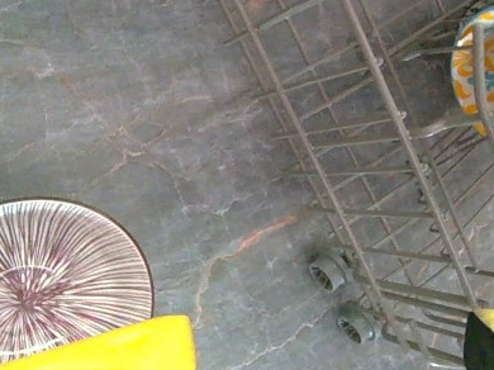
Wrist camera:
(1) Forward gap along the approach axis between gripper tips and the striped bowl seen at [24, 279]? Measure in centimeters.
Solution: 14.2 cm
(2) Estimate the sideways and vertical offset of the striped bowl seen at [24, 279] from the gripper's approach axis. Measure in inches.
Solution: left: 6.5 in; down: 4.3 in
